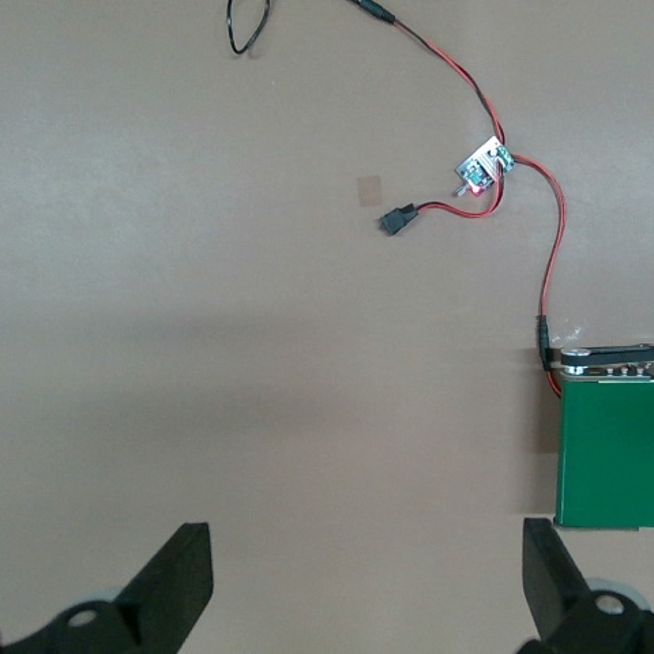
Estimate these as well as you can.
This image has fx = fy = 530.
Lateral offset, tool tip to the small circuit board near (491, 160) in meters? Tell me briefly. Should be 0.10 m to the right.
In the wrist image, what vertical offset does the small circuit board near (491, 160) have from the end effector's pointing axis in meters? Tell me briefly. Target offset 0.20 m up.
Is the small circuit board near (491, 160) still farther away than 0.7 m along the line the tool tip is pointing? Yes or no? No.
